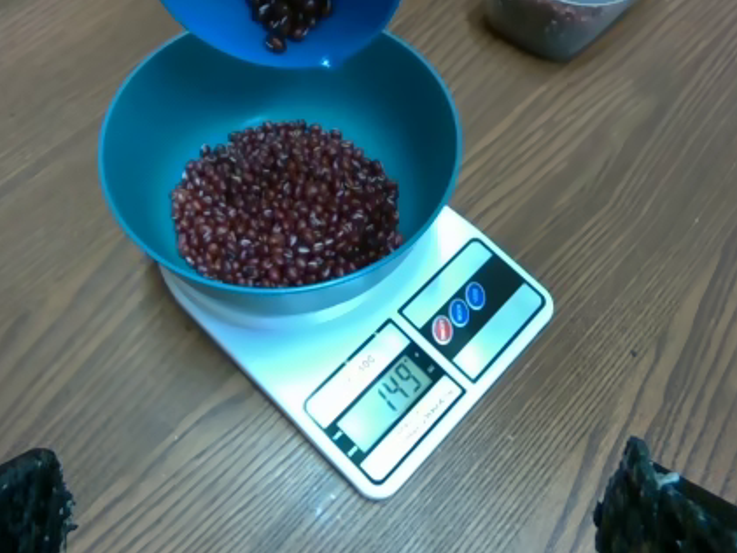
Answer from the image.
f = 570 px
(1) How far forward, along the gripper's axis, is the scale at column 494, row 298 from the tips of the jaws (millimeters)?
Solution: 212 millimeters ahead.
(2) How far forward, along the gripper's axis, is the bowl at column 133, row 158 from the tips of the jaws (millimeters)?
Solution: Something like 209 millimeters.
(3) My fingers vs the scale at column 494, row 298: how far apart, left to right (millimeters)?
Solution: It comes to 83 millimeters to the right.
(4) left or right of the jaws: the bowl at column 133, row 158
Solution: Left, as far as I can tell.
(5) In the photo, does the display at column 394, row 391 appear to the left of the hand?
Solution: no
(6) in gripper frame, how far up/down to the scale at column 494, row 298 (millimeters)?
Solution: The up/down offset of the scale at column 494, row 298 from the tool axis, in the end effector's frame, is 76 millimeters down.
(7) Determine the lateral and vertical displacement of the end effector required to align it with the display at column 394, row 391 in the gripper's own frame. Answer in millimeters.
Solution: Shift 26 millimeters to the right and 109 millimeters down.
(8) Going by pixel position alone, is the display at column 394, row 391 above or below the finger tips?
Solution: The display at column 394, row 391 appears above the finger tips in the image.
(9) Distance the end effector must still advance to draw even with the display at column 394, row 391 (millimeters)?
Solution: Estimated 170 millimeters.
